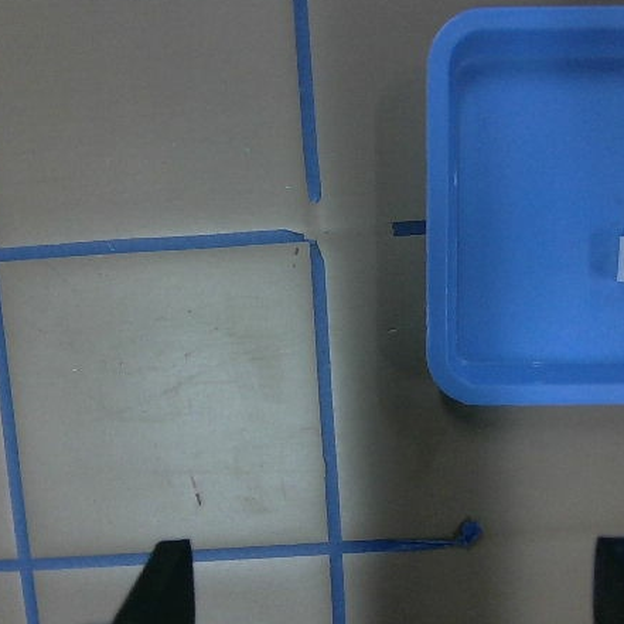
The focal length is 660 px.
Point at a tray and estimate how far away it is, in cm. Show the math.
Location: (589, 126)
Opposite edges: (611, 7), (611, 402)
Apparent size = 402 - 7 = 395 px
Real size ≈ 26.3 cm
Depth = focal length * real size / apparent size = 660 * 26.3 / 395 = 43.9 cm
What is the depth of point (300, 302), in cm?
48.2
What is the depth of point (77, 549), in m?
0.505
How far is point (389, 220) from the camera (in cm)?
47.4
